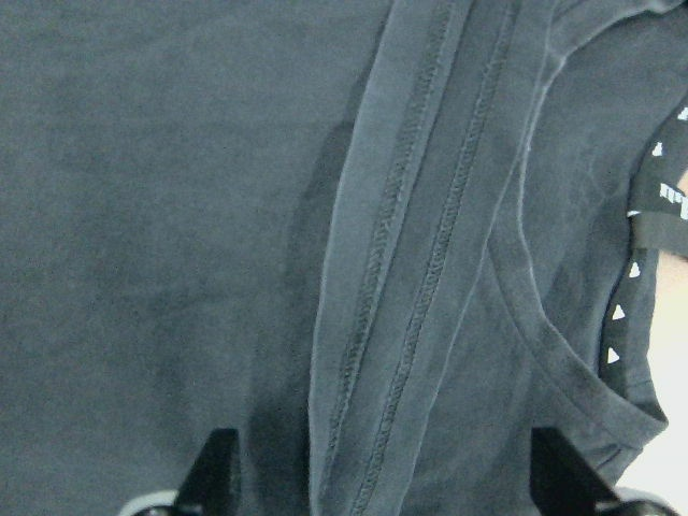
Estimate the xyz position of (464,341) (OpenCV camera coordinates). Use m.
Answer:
(0.048, 0.034, 0.199)

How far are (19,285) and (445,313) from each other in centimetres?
14.8

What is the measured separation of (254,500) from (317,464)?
26 millimetres

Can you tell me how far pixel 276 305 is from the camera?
18.3cm

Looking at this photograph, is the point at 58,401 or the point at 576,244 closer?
the point at 58,401

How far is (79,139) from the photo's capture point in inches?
6.55

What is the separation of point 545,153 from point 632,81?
0.189 ft

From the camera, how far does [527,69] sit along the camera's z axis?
0.689ft

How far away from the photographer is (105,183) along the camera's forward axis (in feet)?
0.552

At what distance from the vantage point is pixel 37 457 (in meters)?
0.155

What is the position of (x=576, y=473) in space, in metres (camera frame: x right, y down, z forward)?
(0.055, 0.052, 0.118)

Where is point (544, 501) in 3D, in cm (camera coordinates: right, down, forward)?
(5.2, 6.5, 13.1)

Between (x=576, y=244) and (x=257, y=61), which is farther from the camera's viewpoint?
(x=576, y=244)

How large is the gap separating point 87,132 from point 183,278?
0.192 feet

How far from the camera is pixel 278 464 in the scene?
0.592ft

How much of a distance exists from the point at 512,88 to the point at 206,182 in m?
0.130

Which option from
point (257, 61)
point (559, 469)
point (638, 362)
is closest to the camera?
point (559, 469)

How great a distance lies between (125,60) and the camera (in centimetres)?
17.1

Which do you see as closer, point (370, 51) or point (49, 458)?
point (49, 458)

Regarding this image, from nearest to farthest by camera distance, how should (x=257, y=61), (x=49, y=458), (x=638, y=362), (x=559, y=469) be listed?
(x=559, y=469)
(x=49, y=458)
(x=257, y=61)
(x=638, y=362)

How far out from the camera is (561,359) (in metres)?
0.207

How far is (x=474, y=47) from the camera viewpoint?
20.5 cm

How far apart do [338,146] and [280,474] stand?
12.4 cm
